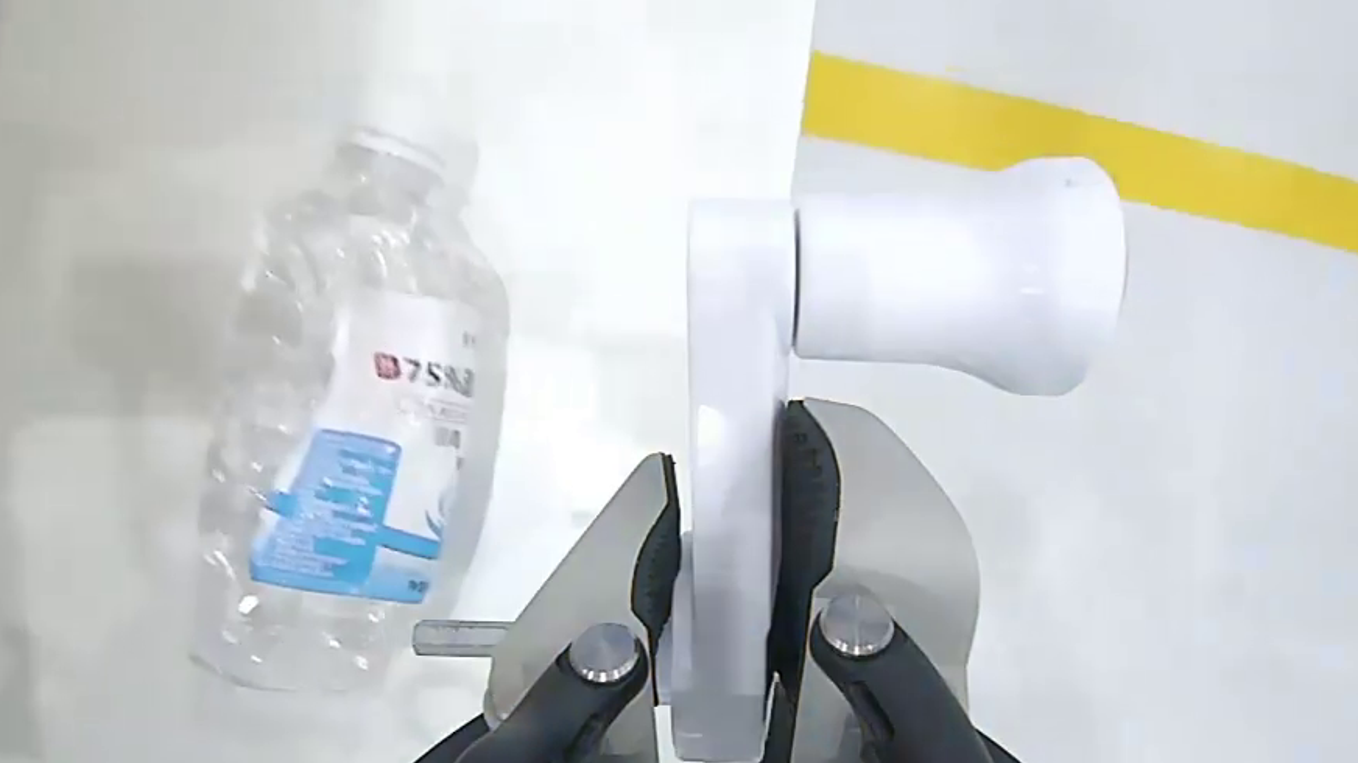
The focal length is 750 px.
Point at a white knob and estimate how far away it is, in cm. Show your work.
Location: (1006, 279)
Edge pixels: (798, 273), (1125, 277)
Size in the image = √((1125 - 798)² + (277 - 273)²) = 327 px
True size ≈ 4.6 cm
Depth = focal length × true size / size in the image = 750 × 4.6 / 327 = 10.6 cm
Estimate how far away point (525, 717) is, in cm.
8.0
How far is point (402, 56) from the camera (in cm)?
25.1
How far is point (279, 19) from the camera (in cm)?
24.5
